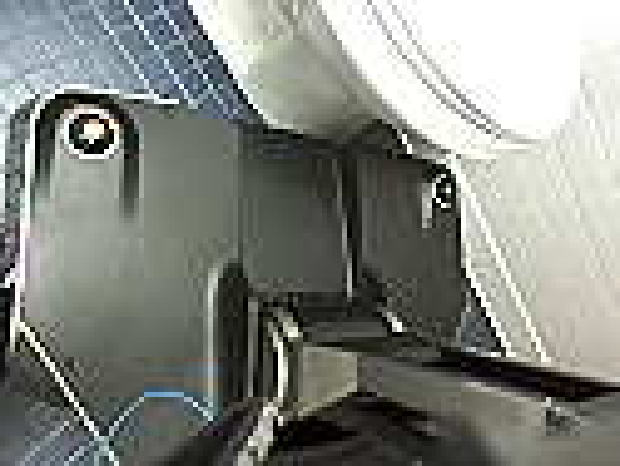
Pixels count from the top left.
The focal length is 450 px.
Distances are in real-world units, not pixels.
Between the point at (473, 240) and the point at (314, 131), the distance is 54.6 cm.
As far as I can tell, the point at (314, 131) is 85.1 cm from the camera.
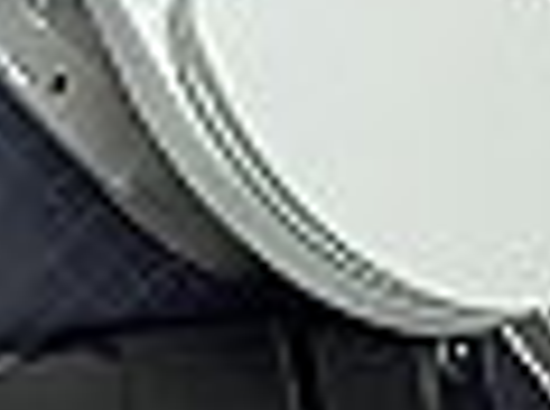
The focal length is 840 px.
Between the point at (51, 69) and the point at (275, 256), the distance is 45.5 cm.
As far as I can tell, the point at (396, 349) is 87.6 cm from the camera.
